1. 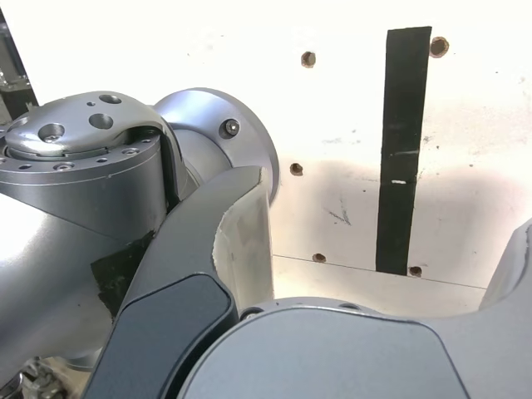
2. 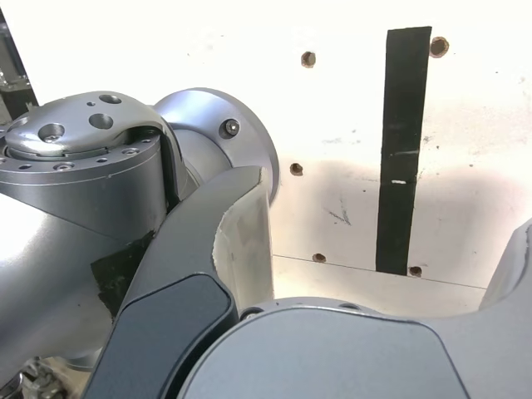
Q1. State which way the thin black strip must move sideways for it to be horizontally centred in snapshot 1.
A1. left

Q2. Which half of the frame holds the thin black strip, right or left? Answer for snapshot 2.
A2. right

